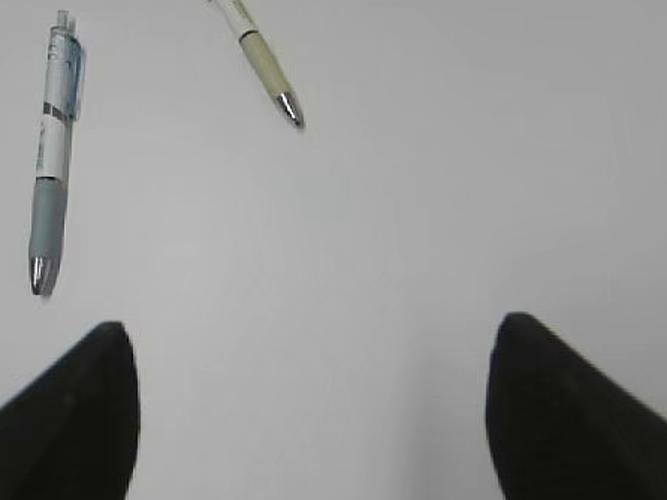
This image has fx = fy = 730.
Input: I need to know: is the point at 570,472 nearer the camera than the point at 319,460 is? Yes or no?
Output: Yes
Input: What's nearer the camera in this picture, the point at 343,473 or the point at 495,9?
Output: point at 343,473
Input: Camera distance of the point at 386,8, in inches? Leave out the unit.
Output: 14.6
Input: distance camera the point at 298,138
I need it in inches. Leave out the unit.
Output: 13.8
Input: I'm wondering how far the point at 319,460 is from the point at 495,9. I need it in inches. Leave out the unit.
Output: 9.2
Input: Please report the distance between the lens and the point at 181,190. I need it in inches. Leave out the unit.
Output: 13.5
Input: How far from the point at 181,190 is the point at 298,138, in inches? Leave out the unit.
Output: 2.4
